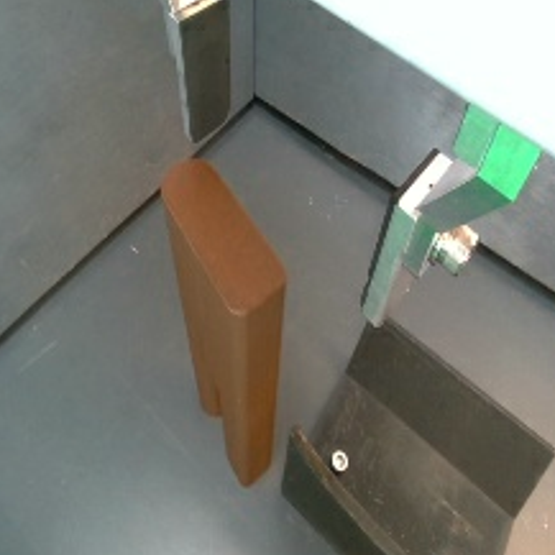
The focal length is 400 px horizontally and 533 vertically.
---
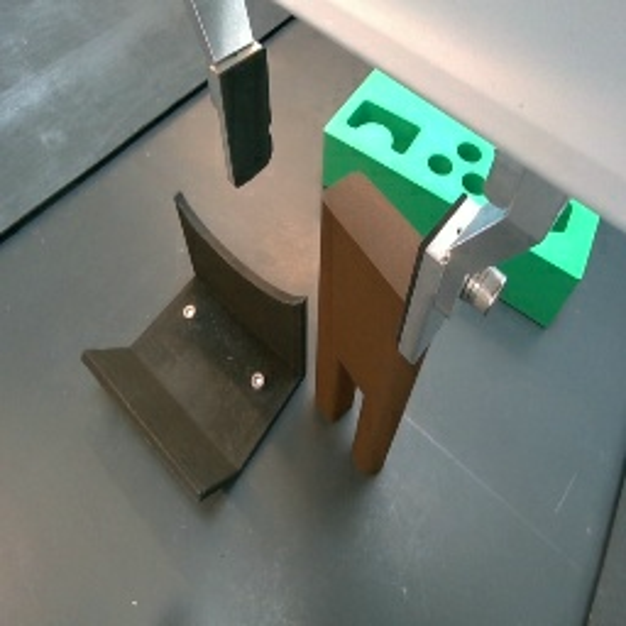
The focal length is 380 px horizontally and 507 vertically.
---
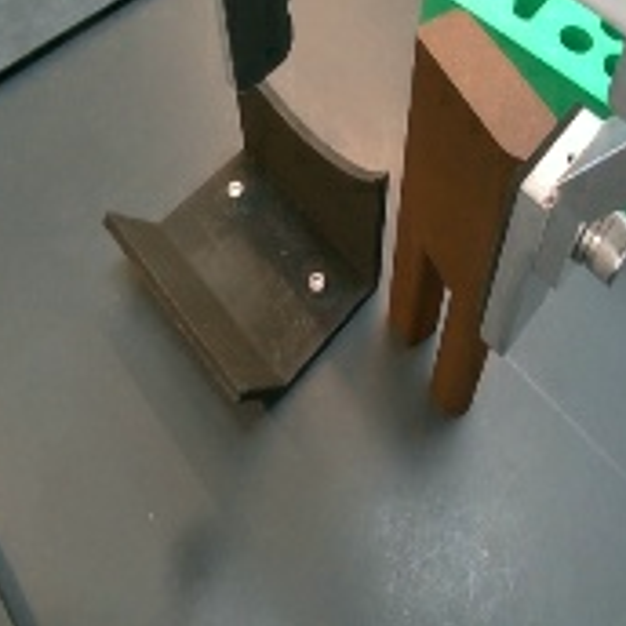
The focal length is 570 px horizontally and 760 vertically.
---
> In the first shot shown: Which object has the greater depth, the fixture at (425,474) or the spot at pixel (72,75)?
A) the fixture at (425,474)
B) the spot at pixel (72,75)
B
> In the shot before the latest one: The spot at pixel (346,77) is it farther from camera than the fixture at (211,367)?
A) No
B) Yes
B
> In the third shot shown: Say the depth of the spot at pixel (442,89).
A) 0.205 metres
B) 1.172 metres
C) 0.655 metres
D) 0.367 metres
A
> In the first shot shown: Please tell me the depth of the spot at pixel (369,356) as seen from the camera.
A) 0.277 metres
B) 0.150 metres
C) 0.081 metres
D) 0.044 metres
A
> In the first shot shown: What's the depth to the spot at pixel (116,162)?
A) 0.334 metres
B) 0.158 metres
A
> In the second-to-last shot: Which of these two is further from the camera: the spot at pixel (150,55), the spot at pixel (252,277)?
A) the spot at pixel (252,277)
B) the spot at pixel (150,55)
B
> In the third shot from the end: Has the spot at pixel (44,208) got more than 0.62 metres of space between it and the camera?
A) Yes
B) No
B
